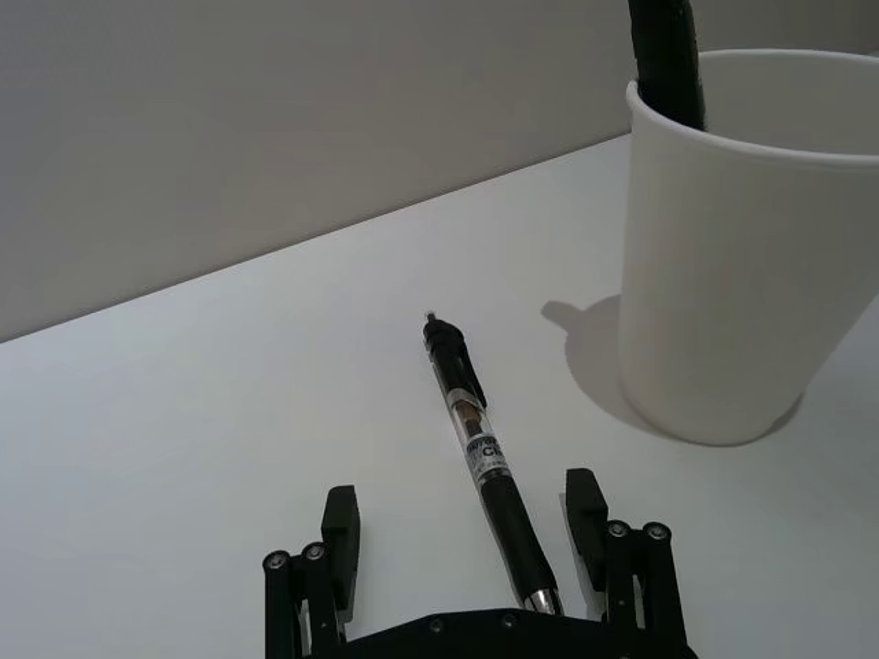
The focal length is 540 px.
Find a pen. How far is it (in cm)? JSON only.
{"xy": [474, 440], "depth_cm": 19.9}
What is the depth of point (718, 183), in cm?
13.2
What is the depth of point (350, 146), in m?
0.305
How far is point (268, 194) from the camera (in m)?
0.295
